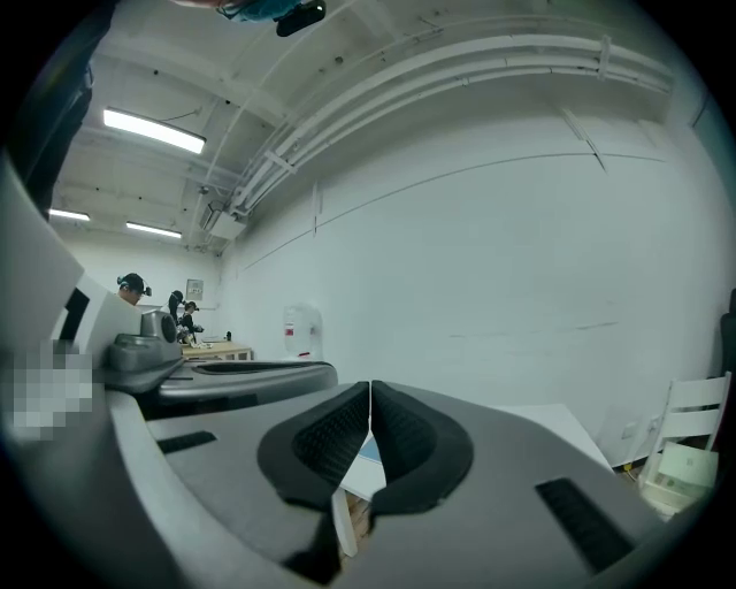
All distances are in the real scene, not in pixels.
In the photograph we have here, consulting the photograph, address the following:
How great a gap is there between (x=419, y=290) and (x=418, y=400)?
104.3 cm

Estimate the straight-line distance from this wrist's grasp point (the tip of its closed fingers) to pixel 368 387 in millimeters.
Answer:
8

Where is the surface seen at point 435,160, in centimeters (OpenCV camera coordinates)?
(48.0, -100.5, 105.4)

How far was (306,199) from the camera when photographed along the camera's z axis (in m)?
1.861

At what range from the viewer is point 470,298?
90.8 centimetres

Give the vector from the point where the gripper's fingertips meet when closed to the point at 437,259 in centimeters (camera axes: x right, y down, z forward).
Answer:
(42.3, -27.9, 92.0)

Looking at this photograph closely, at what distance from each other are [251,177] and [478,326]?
10.204 feet

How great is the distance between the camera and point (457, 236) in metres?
0.966

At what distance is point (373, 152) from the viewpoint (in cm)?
137.9

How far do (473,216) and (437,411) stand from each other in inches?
45.88

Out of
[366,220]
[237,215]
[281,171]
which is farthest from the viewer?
[237,215]

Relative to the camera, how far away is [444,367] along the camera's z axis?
3.122 ft

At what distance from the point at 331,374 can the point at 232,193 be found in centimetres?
338.2

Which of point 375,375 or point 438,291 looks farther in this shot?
point 375,375

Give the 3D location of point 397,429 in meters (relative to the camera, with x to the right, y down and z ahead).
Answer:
(0.014, 0.071, 0.078)

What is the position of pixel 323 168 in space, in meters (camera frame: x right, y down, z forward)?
(-0.555, -1.513, 1.757)

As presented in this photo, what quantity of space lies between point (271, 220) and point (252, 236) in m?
0.776

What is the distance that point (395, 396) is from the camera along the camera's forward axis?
0.089 metres

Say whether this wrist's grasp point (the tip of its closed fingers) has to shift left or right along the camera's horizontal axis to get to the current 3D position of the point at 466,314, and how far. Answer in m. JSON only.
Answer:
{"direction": "right", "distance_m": 0.553}

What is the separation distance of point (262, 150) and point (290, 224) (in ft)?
3.438

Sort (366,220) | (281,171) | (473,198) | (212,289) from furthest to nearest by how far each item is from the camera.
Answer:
(212,289)
(281,171)
(366,220)
(473,198)

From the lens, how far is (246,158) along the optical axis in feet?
5.616

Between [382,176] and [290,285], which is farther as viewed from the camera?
[290,285]

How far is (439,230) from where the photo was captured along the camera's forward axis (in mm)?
1026

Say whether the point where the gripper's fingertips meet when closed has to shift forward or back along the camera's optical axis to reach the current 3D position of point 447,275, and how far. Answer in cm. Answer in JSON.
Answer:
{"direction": "forward", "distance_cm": 88.1}

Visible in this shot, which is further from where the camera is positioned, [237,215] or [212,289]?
[212,289]

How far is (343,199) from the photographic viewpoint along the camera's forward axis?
151.8 cm
